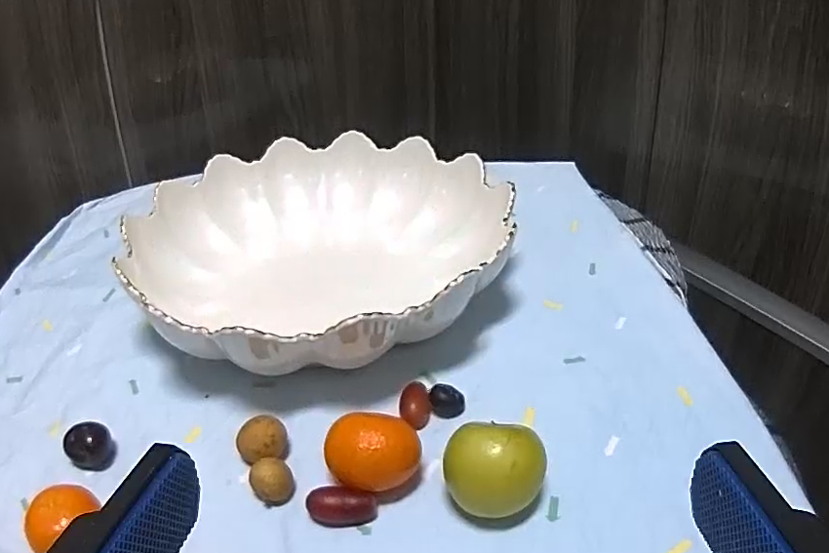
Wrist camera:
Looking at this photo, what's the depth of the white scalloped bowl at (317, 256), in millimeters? about 476 millimeters
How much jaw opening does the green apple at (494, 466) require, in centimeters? about 4.6 centimeters
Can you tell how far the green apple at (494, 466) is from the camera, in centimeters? about 25.3 centimeters
